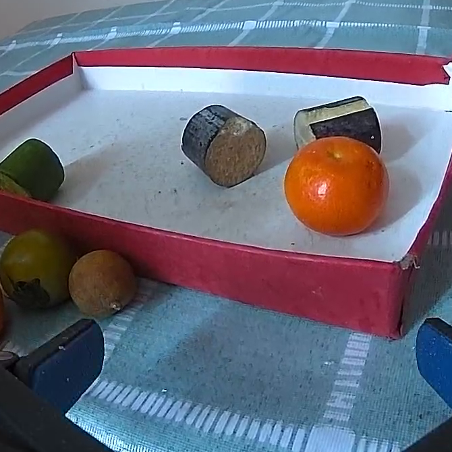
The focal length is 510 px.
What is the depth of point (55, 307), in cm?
19.9
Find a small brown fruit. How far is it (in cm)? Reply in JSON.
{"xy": [102, 285], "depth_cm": 18.4}
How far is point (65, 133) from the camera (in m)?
0.345
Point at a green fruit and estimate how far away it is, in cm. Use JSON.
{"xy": [35, 261], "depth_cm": 18.7}
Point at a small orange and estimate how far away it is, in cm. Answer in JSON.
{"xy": [334, 179], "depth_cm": 19.9}
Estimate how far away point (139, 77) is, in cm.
38.7
